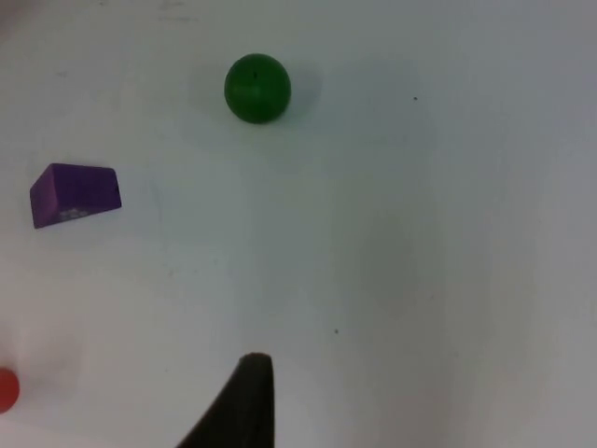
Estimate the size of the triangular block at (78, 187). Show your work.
Real size ≈ 5.8 cm
Opposite edges: (30, 200), (117, 178)
Size in the image = sqrt((117 - 30)^2 + (200 - 178)^2) = 90 px
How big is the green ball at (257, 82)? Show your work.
Real size ≈ 4.3 cm
Opposite edges: (257, 53), (257, 123)
Size in the image = 123 - 53 = 70 px
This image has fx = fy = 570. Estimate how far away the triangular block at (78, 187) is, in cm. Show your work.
Depth = focal length * real size / size in the image = 570 * 5.8 / 90 = 36.7 cm
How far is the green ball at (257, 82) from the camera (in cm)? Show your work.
Depth = focal length * real size / size in the image = 570 * 4.3 / 70 = 35.0 cm
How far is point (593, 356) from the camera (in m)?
0.343
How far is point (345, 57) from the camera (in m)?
0.402
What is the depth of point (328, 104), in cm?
39.3
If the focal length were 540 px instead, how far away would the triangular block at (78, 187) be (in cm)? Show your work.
Depth = focal length * real size / size in the image = 540 * 5.8 / 90 = 34.8 cm
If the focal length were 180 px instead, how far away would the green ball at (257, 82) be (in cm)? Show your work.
Depth = focal length * real size / size in the image = 180 * 4.3 / 70 = 11.1 cm
